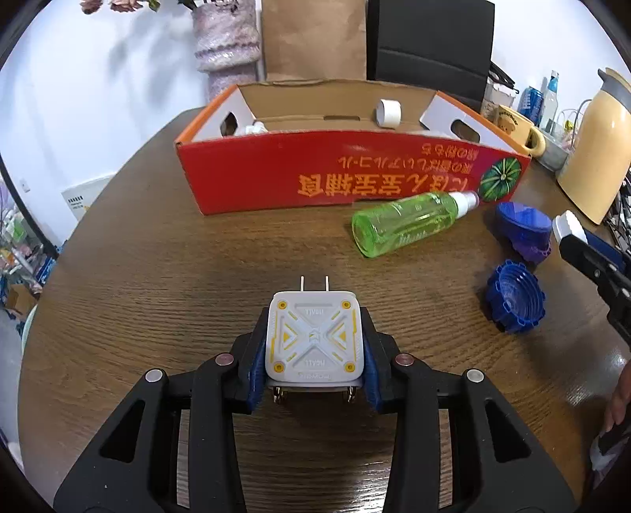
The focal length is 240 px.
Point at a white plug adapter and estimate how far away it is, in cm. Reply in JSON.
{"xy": [314, 339], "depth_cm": 9.1}
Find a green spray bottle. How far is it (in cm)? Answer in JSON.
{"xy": [406, 222], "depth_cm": 15.0}
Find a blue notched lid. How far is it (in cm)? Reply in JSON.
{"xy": [515, 302], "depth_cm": 13.2}
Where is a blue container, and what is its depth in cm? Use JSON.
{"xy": [522, 229], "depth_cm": 15.0}
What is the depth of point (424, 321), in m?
0.133
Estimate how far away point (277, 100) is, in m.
0.313
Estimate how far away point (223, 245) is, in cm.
17.4
